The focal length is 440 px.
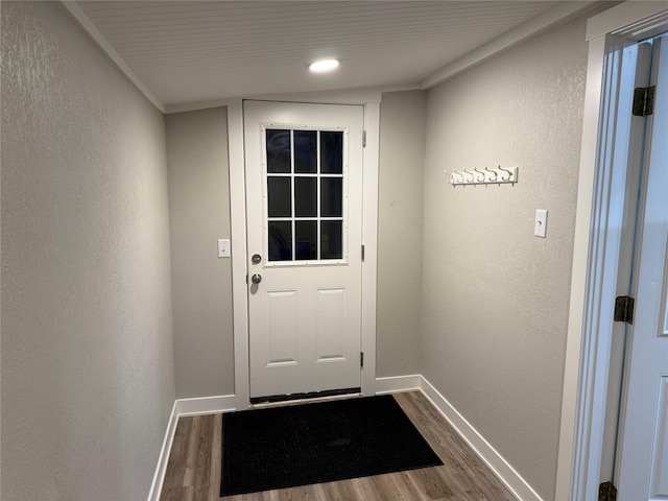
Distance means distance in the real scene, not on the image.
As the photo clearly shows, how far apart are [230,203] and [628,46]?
2128mm

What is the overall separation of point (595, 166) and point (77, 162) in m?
1.70

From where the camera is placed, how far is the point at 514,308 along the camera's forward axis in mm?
2152

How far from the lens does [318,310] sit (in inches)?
120

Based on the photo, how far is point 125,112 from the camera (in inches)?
69.1

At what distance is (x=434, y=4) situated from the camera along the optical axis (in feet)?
4.71

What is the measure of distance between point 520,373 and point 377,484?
0.92m

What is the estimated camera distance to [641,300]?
66.5 inches

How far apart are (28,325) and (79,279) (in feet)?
1.08

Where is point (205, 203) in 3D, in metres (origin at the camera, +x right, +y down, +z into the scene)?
(-0.80, -0.30, 2.76)

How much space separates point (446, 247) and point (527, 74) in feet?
3.75

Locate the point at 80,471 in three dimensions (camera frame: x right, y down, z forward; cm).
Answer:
(-67, 59, 117)

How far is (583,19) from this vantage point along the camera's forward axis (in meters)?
1.66

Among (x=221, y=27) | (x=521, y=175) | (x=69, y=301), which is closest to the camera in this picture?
(x=69, y=301)

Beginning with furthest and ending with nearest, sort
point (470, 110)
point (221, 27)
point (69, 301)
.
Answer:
1. point (470, 110)
2. point (221, 27)
3. point (69, 301)

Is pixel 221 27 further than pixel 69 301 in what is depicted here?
Yes

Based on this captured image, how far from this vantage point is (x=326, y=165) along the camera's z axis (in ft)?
9.57

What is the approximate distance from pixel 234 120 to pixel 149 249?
1.01 meters

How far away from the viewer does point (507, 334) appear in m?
2.21

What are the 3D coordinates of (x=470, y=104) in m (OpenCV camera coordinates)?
(0.76, -0.81, 2.47)

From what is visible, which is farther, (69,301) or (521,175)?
(521,175)

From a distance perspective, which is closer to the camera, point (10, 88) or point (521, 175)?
point (10, 88)

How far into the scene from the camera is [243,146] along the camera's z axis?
277 centimetres
